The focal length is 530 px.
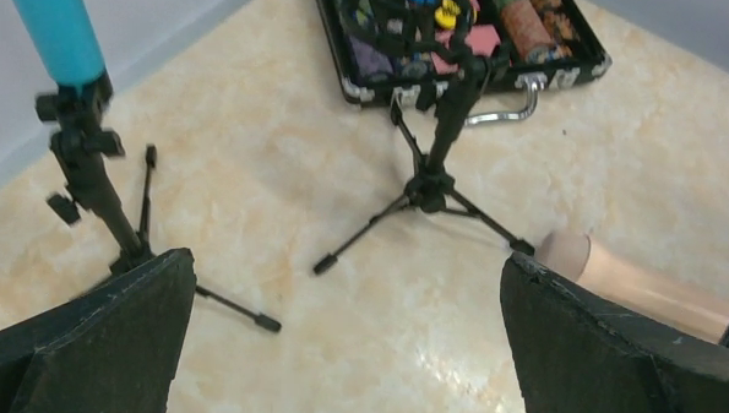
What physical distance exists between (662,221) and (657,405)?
52.8 centimetres

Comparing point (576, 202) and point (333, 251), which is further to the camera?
point (576, 202)

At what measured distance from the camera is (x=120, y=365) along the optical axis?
10.2cm

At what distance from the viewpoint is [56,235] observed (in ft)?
1.470

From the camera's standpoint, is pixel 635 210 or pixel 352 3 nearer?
pixel 352 3

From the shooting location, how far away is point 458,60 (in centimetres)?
34.6

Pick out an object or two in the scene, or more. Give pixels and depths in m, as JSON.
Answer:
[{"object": "pale peach microphone", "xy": [647, 289], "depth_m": 0.461}, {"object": "back tripod stand", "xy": [91, 167], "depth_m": 0.293}]

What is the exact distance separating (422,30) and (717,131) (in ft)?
1.407

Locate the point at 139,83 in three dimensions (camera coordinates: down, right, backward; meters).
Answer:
(-0.128, -0.235, -0.538)

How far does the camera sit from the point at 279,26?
601mm

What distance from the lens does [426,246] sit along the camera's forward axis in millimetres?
490

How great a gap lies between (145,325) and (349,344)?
0.337m

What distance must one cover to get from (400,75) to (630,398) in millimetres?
482

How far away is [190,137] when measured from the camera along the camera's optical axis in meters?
0.514

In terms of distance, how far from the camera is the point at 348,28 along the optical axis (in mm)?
372

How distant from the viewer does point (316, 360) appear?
42.8 cm

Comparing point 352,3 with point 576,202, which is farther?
point 576,202

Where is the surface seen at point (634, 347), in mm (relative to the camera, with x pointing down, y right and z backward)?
(22, 42, -84)
